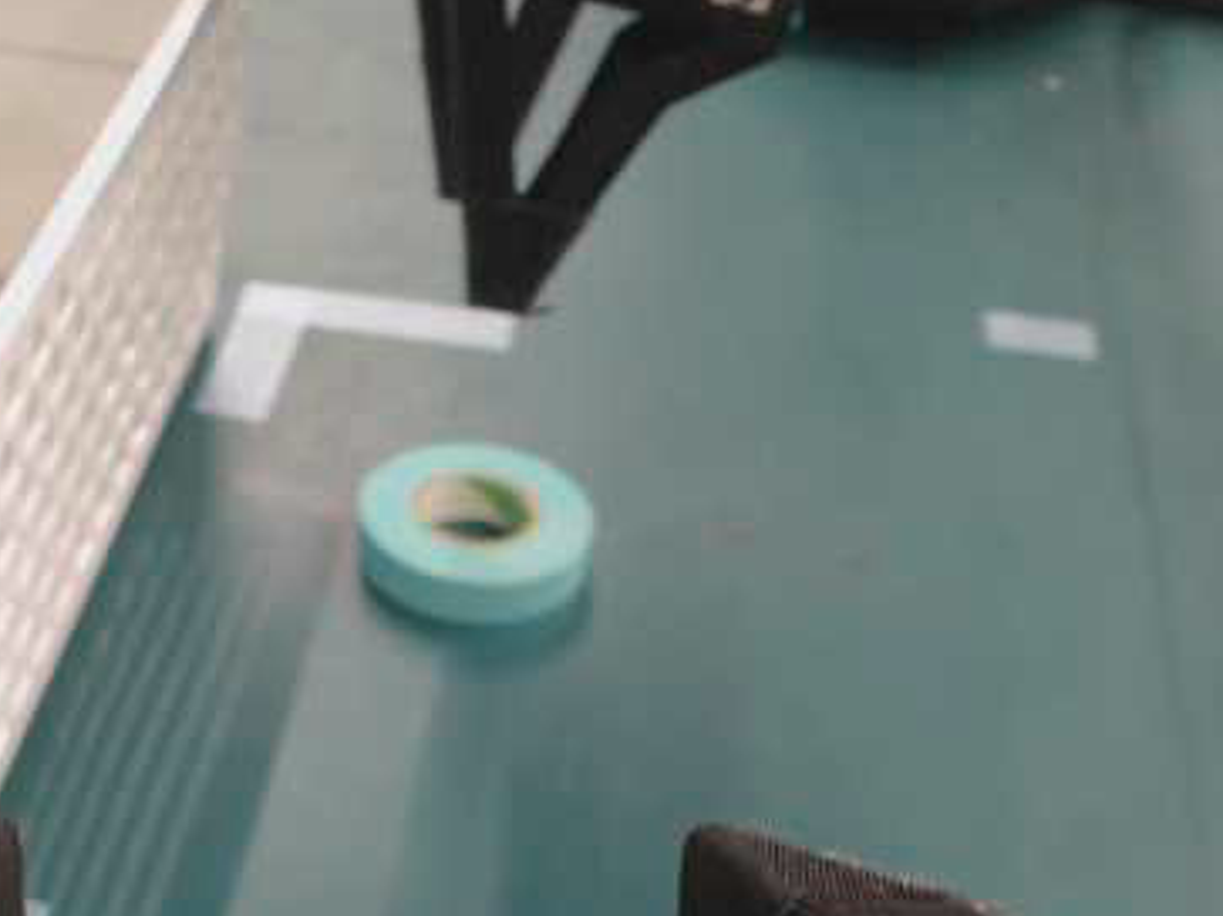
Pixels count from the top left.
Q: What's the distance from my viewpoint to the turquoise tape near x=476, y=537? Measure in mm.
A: Depth: 496 millimeters.
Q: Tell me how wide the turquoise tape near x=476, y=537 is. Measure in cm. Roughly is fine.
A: Maybe 5 centimeters.
